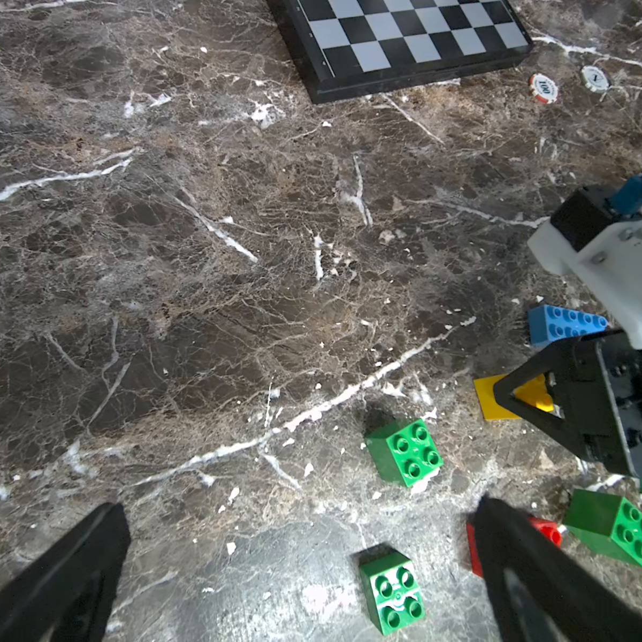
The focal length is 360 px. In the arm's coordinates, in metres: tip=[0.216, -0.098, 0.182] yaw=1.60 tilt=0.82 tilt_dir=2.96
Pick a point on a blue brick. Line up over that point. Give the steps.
Blue brick: at (556, 324)
Spot straight below the gripper: (242, 471)
Offset right in the picture ≈ 0.271 m
Offset up in the picture ≈ 0.111 m
Picture right, in the arm's axes = (cos(yaw), sin(yaw)) = (cos(1.60), sin(1.60)) = (-0.029, 1.000)
Picture up, in the arm's axes = (-sin(yaw), cos(yaw)) = (-1.000, -0.029)
Move = offset right · picture right + offset up · picture up = 0.271 · (-0.029, 1.000) + 0.111 · (-1.000, -0.029) = (-0.119, 0.268) m
New position = tip + move = (0.216, -0.098) + (-0.119, 0.268) = (0.097, 0.170) m
Distance to move = √((-0.119)² + 0.268²) = 0.293 m
Lined up before the move (within 0.02 m)? 0.293 ≥ 0.02, so no
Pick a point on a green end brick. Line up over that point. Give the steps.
Green end brick: at (395, 605)
Spot straight below the gripper: (242, 471)
Offset right in the picture ≈ 0.100 m
Offset up in the picture ≈ -0.075 m
Picture right, in the arm's axes = (cos(yaw), sin(yaw)) = (cos(1.60), sin(1.60)) = (-0.029, 1.000)
Picture up, in the arm's axes = (-sin(yaw), cos(yaw)) = (-1.000, -0.029)
Move = offset right · picture right + offset up · picture up = 0.100 · (-0.029, 1.000) + (-0.075) · (-1.000, -0.029) = (0.072, 0.102) m
New position = tip + move = (0.216, -0.098) + (0.072, 0.102) = (0.288, 0.004) m
Distance to move = √(0.072² + 0.102²) = 0.125 m
Lined up before the move (within 0.02 m)? 0.125 ≥ 0.02, so no
